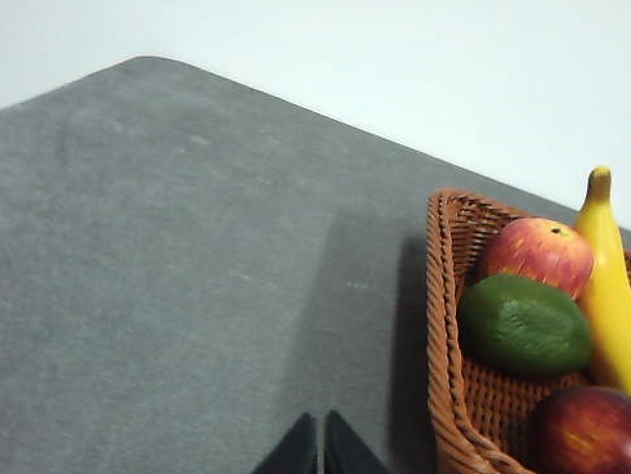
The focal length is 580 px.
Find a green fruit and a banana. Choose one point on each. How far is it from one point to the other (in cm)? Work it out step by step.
Green fruit: at (524, 327), depth ≈ 32.9 cm
Banana: at (627, 362), depth ≈ 34.7 cm
Offset across the image ≈ 7.0 cm
Depth offset = 34.7 - 32.9 = 1.8 cm
Straight-line distance = √(offset across the image² + depth offset²) = √(7.0² + 1.8²) = 7.2 cm
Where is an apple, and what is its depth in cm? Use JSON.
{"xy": [538, 249], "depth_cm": 37.5}
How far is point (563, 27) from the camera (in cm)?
63.5
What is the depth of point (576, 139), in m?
0.695
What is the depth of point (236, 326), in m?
0.329
